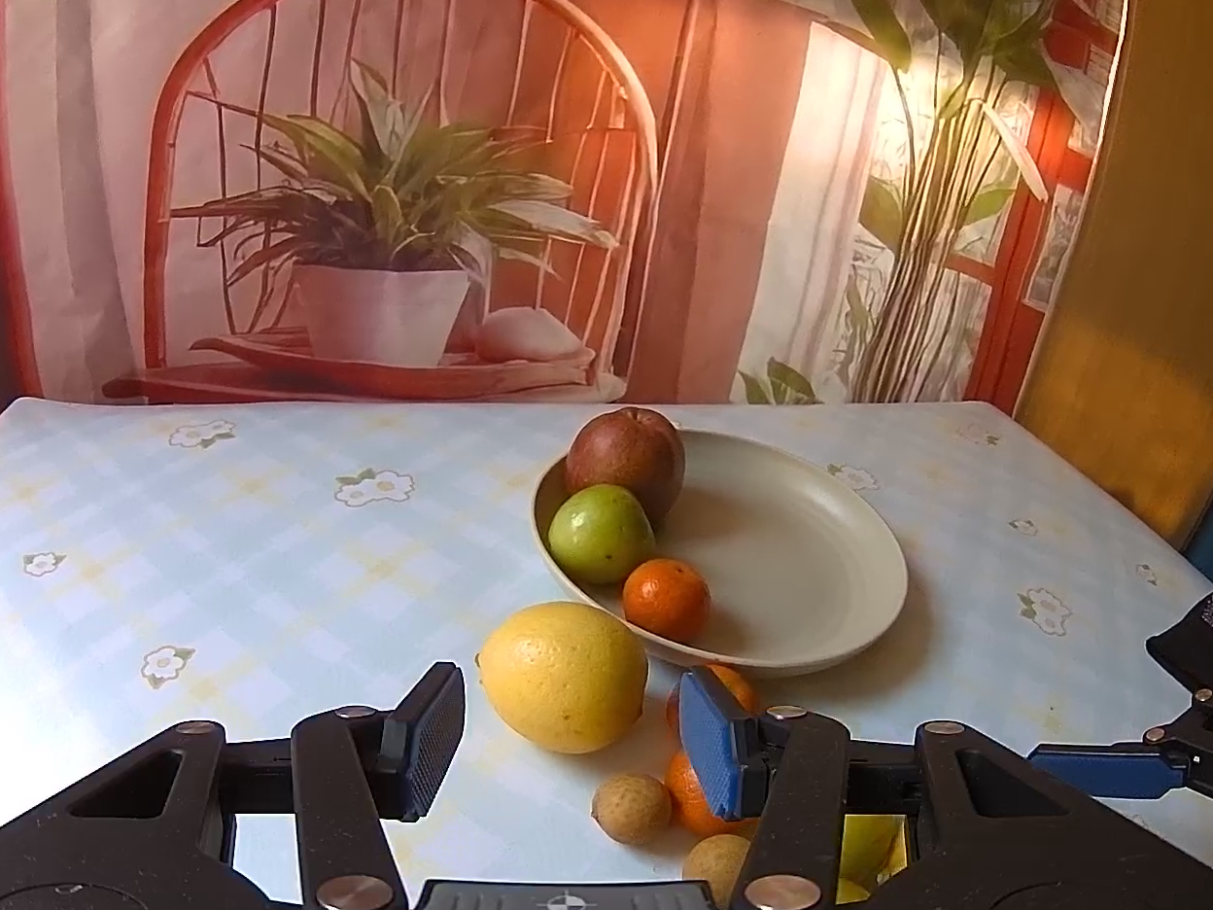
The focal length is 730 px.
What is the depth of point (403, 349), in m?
0.577
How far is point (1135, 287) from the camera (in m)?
0.610
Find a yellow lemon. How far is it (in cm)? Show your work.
Location: (563, 673)
Edges: (509, 618), (624, 733)
Size in the image = √((624 - 509)² + (733 - 618)²) = 163 px
True size ≈ 5.8 cm
Depth = focal length × true size / size in the image = 730 × 5.8 / 163 = 26.0 cm
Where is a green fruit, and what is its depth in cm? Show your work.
Location: (601, 532)
Edges: (562, 568), (638, 502)
Size in the image = √((638 - 562)² + (568 - 502)²) = 101 px
True size ≈ 4.6 cm
Depth = focal length × true size / size in the image = 730 × 4.6 / 101 = 33.2 cm
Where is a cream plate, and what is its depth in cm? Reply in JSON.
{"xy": [801, 568], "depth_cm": 37.6}
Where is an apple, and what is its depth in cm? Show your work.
Location: (633, 449)
Edges: (575, 437), (682, 479)
Size in the image = √((682 - 575)² + (479 - 437)²) = 115 px
True size ≈ 5.9 cm
Depth = focal length × true size / size in the image = 730 × 5.9 / 115 = 37.5 cm
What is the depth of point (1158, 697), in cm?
30.8
